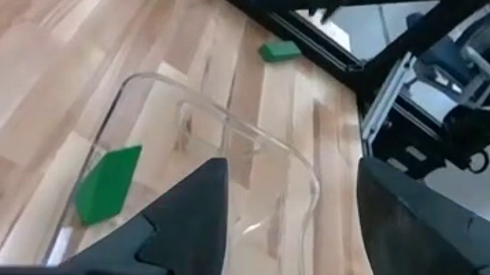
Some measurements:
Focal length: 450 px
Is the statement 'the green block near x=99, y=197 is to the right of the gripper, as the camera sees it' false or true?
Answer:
false
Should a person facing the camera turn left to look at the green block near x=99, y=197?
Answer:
no
